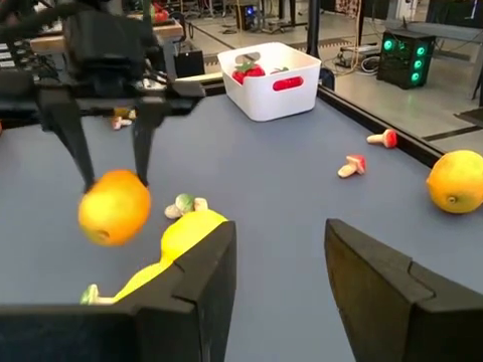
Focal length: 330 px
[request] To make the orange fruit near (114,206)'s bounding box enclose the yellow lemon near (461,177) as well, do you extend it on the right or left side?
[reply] right
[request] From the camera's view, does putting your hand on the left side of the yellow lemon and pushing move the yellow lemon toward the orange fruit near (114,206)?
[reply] no
